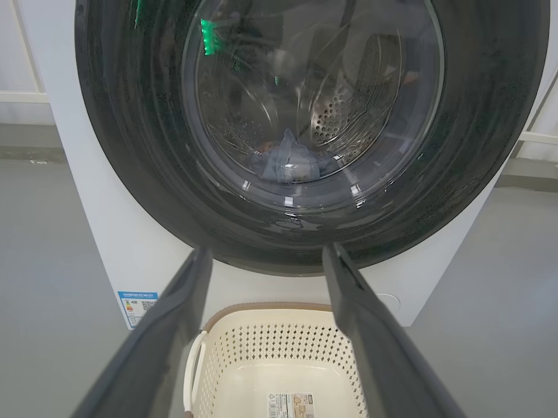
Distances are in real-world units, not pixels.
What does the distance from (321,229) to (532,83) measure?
276mm

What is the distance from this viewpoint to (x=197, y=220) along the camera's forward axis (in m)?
0.357

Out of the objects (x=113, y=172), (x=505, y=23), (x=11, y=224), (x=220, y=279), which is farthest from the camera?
(x=11, y=224)

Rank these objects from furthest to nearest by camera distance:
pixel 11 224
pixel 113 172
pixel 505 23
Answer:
pixel 11 224 > pixel 113 172 > pixel 505 23

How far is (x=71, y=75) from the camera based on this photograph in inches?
11.27

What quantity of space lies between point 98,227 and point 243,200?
20.9 centimetres

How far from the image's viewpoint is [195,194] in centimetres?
34.7

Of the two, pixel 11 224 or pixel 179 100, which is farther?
pixel 11 224

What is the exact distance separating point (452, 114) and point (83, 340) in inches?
27.14

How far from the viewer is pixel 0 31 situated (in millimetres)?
756

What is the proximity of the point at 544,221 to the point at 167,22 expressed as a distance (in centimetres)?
134.0

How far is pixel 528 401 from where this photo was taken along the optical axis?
1.637ft

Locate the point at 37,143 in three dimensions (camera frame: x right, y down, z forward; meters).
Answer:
(-0.776, -0.210, 0.875)

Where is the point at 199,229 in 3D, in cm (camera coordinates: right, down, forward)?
(-10.2, 2.7, 36.4)

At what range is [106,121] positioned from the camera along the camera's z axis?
0.286 m

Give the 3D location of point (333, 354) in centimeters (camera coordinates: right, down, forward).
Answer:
(9.8, 26.3, 51.8)

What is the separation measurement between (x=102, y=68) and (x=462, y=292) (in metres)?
0.839

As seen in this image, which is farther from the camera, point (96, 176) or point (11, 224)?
point (11, 224)

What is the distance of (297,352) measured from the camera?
1.719 feet

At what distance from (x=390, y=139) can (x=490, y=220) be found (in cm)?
87.1

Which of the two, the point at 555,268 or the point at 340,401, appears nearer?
the point at 340,401

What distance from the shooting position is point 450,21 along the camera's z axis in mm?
261

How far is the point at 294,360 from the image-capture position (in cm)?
52.6
